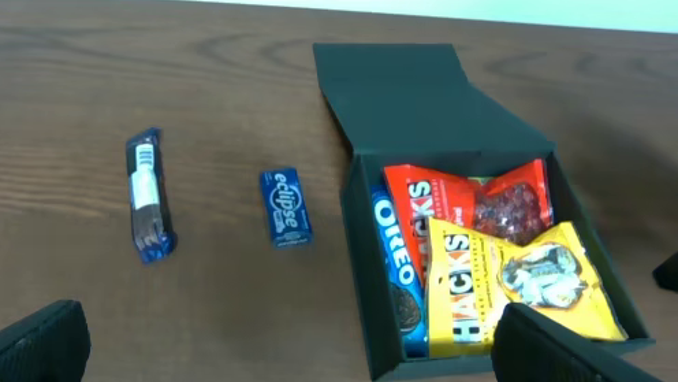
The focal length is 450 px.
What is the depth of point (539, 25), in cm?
66.8
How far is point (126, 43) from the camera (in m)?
0.575
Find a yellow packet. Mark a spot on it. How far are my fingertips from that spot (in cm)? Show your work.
Where the fingertips would meet: pixel (283, 326), depth ~ 9.5 cm
Yellow packet: pixel (490, 273), depth ~ 35.9 cm
Forward = object depth - fingertip depth = 35.9 - 9.5 = 26.4 cm
Right of the fingertips ~ 16.5 cm
Down from the fingertips ~ 5.1 cm
Total distance = sqrt(forward**2 + right**2 + down**2) = sqrt(26.4**2 + 16.5**2 + 5.1**2) = 31.5 cm
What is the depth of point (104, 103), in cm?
51.5
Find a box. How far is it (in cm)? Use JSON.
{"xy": [416, 119], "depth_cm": 47.6}
